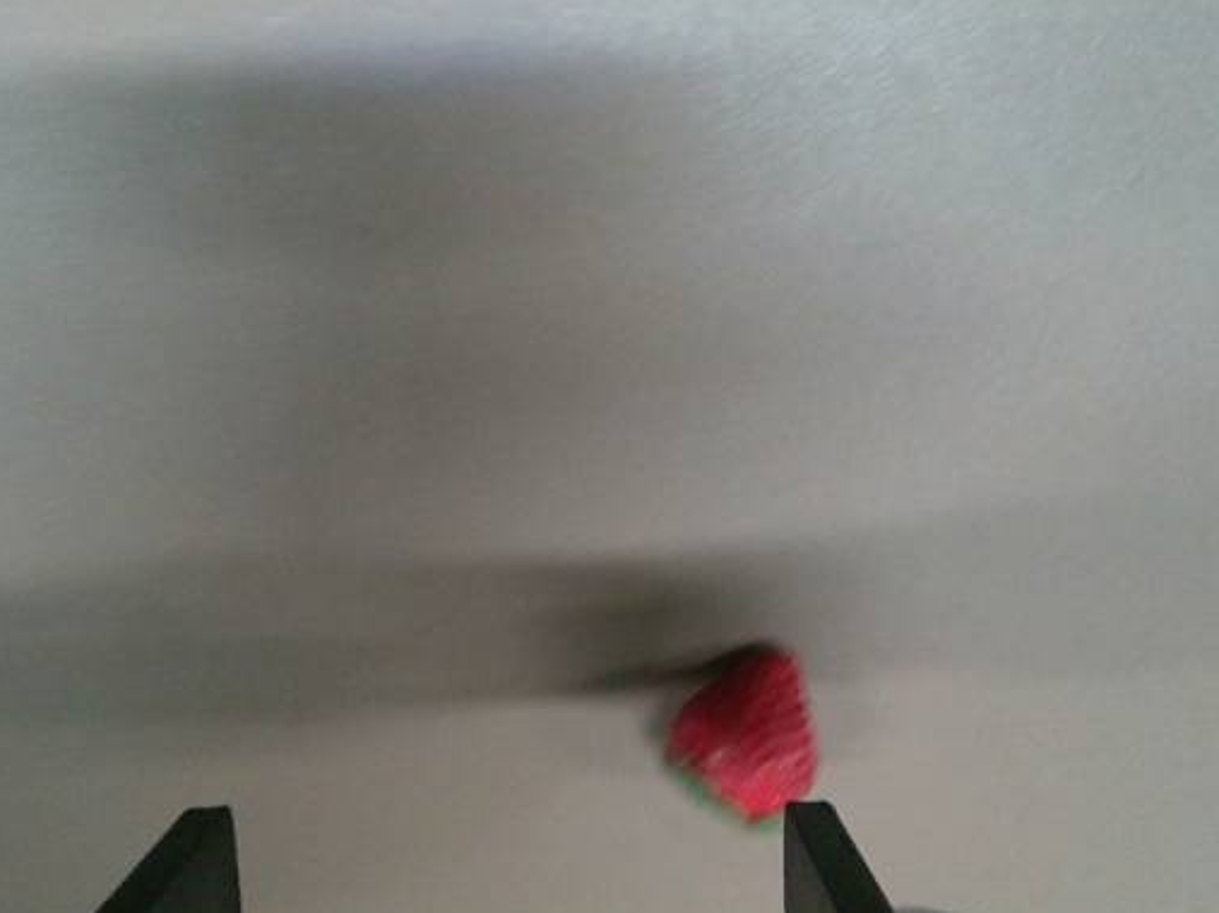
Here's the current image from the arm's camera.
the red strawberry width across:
2.9 cm.
